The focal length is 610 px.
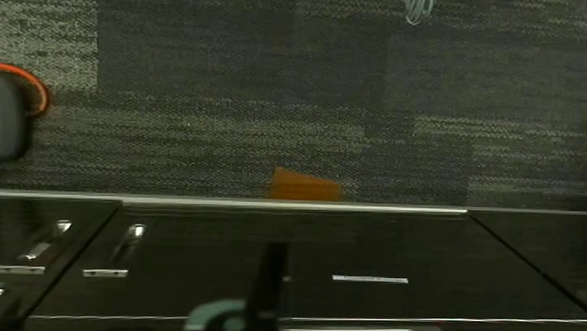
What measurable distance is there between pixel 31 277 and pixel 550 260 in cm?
63.8

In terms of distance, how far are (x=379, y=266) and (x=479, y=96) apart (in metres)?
0.566

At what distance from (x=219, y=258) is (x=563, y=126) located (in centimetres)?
80.3

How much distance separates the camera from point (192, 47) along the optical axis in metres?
1.148

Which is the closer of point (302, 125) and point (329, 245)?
point (329, 245)

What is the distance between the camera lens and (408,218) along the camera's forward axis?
96.5cm

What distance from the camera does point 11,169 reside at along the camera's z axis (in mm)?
1187

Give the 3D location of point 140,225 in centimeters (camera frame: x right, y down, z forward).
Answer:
(-21.7, 8.7, 88.8)

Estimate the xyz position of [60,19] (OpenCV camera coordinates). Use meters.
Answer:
(-0.417, -0.263, 1.137)

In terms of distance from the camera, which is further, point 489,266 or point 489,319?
point 489,266

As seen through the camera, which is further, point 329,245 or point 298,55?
point 298,55

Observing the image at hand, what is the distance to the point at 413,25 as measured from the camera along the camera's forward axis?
1146 mm

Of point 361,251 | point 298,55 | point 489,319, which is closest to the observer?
point 489,319

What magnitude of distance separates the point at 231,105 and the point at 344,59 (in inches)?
9.16

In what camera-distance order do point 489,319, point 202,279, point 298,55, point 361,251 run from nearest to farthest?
point 489,319, point 202,279, point 361,251, point 298,55

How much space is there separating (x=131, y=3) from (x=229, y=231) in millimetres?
504

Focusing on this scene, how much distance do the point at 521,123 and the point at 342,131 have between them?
0.364 metres

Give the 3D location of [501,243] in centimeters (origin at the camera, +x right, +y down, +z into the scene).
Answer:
(30.2, 11.3, 85.6)

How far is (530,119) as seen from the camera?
47.07 inches

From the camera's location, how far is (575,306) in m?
0.649

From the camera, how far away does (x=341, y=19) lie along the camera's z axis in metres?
1.140

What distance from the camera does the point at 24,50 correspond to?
1.148 m

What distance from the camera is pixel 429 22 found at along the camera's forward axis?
3.762 ft
